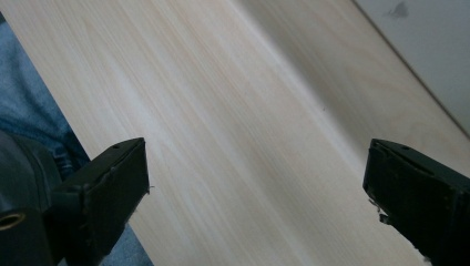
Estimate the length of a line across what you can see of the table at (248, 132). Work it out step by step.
True span ≈ 34.6 cm
Edge pixels: (75, 132), (460, 132)
Span in the image = 460 - 75 = 385 px
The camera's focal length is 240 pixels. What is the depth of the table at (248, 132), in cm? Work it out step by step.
Distance = focal length × true span / span in the image = 240 × 34.6 / 385 = 21.6 cm
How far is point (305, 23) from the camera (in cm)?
22.3
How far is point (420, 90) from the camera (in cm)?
20.7
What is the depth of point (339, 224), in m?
0.20
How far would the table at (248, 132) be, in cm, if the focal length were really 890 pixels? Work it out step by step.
Distance = focal length × true span / span in the image = 890 × 34.6 / 385 = 80.0 cm
